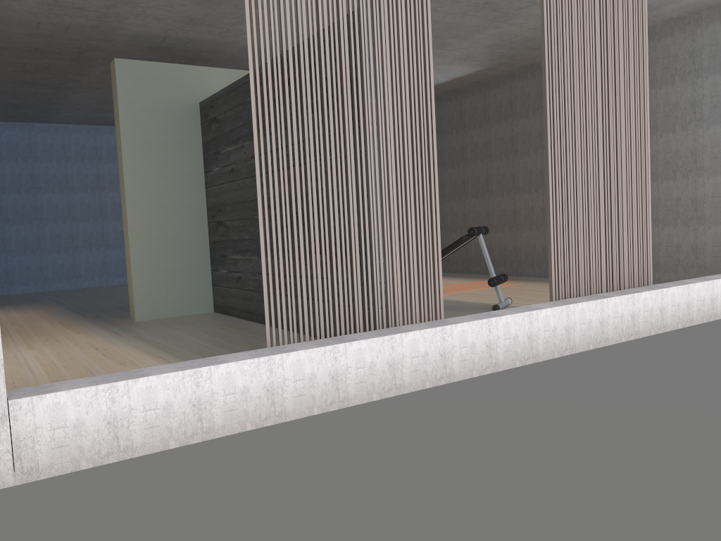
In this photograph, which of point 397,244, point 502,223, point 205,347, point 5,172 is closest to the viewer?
point 397,244

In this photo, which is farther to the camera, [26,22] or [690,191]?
[690,191]

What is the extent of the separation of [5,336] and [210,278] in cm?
191

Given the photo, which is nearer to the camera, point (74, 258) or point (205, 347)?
point (205, 347)

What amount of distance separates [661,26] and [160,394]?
21.4ft

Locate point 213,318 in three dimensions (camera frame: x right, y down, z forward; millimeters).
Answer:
(-1419, 460, 6037)

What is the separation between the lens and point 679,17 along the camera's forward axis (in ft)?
21.0

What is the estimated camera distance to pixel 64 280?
414 inches

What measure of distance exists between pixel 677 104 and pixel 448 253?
305 centimetres

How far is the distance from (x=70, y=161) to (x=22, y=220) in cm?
124

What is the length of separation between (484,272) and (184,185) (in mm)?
4698

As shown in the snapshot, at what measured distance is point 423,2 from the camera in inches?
135

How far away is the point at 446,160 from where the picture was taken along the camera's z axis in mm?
9683

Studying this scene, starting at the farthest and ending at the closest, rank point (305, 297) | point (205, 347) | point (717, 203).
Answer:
point (717, 203)
point (205, 347)
point (305, 297)

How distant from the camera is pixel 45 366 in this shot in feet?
13.5

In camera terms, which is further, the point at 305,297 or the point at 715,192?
the point at 715,192

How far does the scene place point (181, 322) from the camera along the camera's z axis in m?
5.82

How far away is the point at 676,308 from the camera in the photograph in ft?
14.7

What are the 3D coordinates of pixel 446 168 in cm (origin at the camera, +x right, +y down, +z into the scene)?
(133, -158, 970)

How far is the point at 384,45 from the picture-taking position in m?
3.29

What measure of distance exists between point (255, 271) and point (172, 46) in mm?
2726

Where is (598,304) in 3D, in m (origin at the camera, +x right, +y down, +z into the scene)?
(1.52, 0.22, 4.00)

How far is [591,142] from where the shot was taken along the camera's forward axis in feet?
13.9
